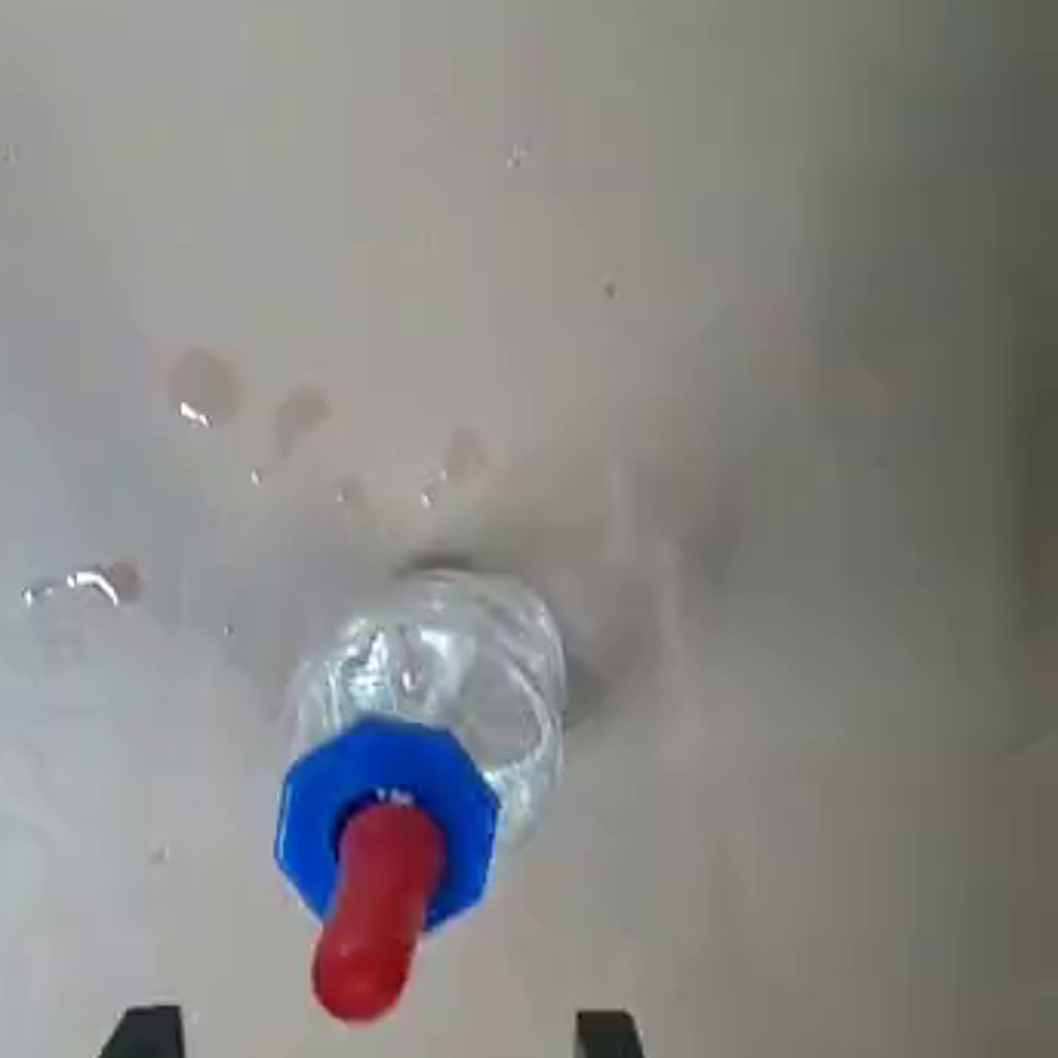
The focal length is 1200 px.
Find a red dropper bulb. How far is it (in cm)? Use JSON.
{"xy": [389, 850], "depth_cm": 17.6}
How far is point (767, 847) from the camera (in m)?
0.290
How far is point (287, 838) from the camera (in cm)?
18.9
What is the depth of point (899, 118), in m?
0.253
